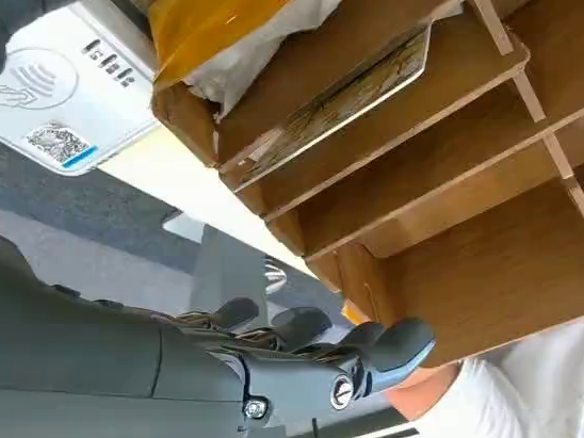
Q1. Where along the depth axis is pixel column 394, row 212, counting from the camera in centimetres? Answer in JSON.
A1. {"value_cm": 17.7}

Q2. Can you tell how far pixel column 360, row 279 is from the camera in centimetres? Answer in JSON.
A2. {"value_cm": 22.8}

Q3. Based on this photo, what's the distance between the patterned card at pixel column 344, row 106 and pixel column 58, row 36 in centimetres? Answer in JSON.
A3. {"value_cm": 11.8}

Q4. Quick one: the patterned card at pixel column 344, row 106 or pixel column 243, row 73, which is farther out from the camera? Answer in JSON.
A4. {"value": "pixel column 243, row 73"}

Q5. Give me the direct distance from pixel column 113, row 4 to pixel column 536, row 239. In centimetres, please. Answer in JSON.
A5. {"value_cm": 20.7}

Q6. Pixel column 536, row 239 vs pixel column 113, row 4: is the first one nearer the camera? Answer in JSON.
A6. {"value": false}

